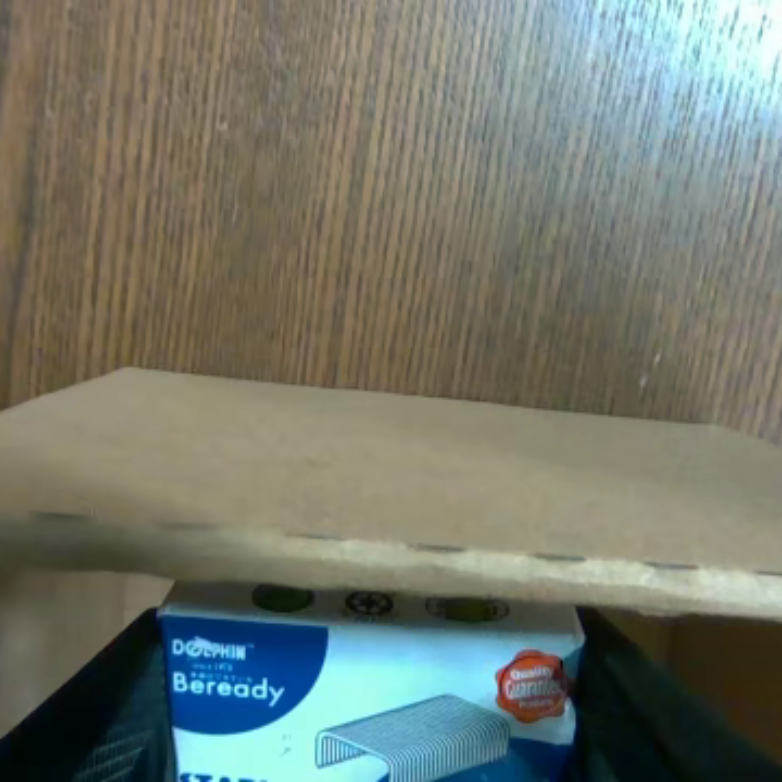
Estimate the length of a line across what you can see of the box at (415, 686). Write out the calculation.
Physical size: about 4.6 cm
Edge pixels: (170, 680), (568, 691)
Size in pixels = sqrt((568 - 170)^2 + (691 - 680)^2) = 398 px
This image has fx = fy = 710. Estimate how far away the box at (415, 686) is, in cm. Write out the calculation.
Depth = focal length * physical size / size in pixels = 710 * 4.6 / 398 = 8.2 cm
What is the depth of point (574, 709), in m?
0.082
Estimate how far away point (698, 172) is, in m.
0.155
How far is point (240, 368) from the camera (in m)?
0.155
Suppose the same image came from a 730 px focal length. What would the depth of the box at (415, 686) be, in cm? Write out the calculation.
Depth = focal length * physical size / size in pixels = 730 * 4.6 / 398 = 8.4 cm
